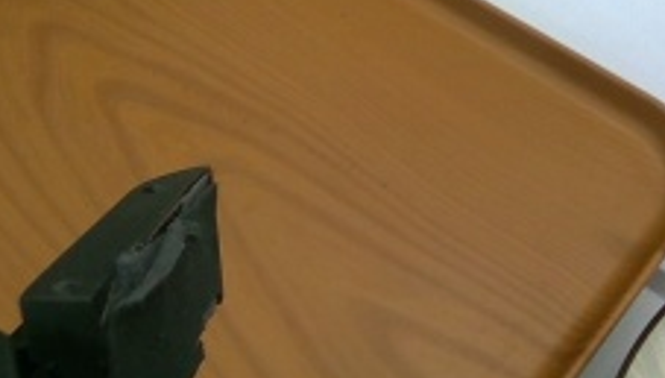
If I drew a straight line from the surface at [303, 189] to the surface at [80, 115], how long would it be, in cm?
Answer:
approx 9.5 cm
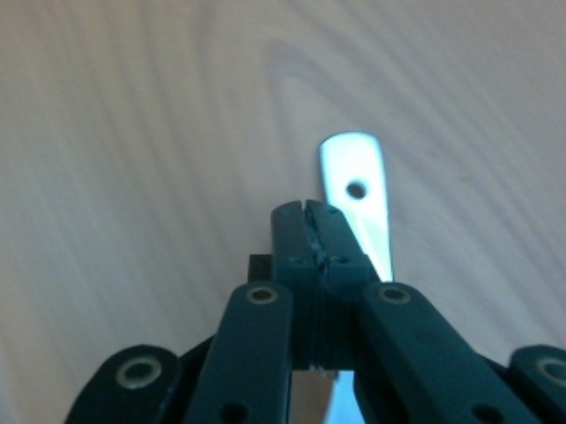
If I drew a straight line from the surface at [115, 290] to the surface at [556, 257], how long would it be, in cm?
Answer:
approx 13.2 cm
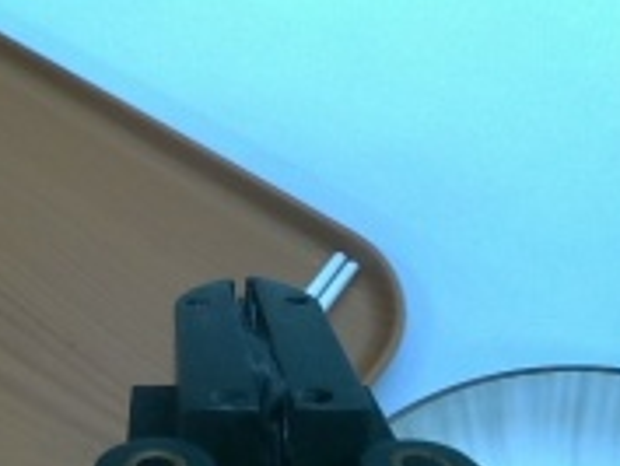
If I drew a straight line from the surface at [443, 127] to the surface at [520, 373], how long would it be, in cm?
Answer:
approx 12.1 cm
